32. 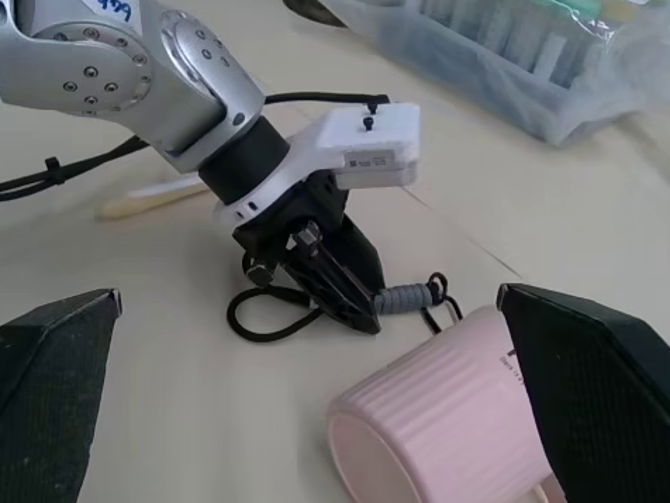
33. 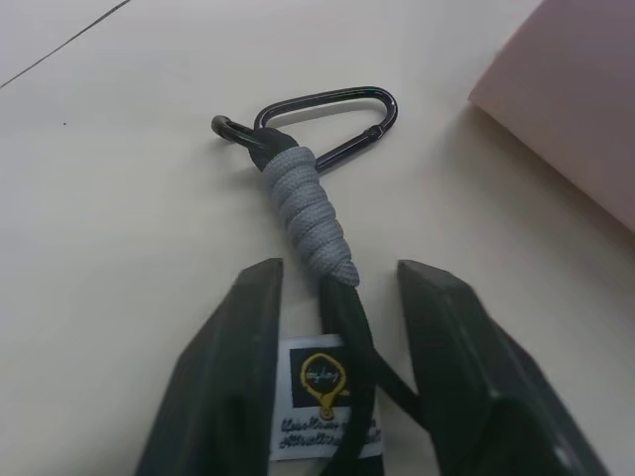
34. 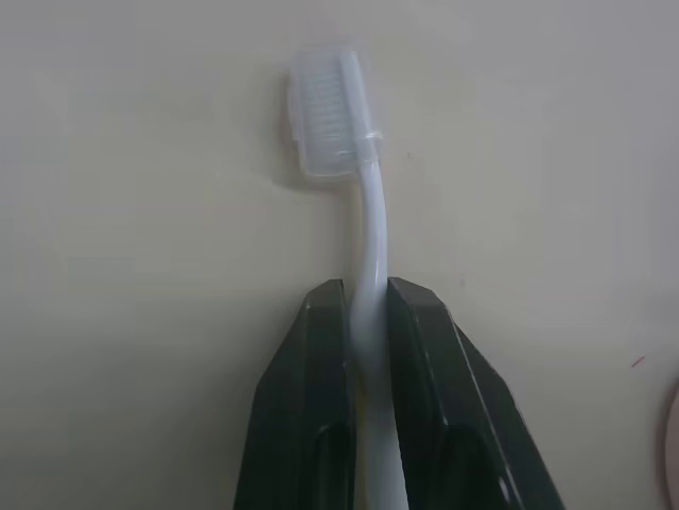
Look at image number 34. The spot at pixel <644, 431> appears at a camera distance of 4 inches.
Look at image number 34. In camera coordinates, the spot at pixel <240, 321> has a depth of 4 inches.
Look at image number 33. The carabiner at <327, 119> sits 5 inches from the camera.
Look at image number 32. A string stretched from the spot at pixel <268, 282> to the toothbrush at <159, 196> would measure 4 inches.
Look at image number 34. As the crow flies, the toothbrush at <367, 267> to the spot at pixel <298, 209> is 1 inch.
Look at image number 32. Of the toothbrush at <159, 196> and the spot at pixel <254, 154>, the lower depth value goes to the spot at pixel <254, 154>.
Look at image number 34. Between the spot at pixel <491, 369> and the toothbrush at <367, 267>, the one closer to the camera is the spot at pixel <491, 369>.
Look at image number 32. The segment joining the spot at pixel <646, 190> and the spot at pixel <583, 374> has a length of 19 inches.
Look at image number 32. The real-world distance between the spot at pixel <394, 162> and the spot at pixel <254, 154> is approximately 3 inches.
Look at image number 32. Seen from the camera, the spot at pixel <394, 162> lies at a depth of 11 inches.
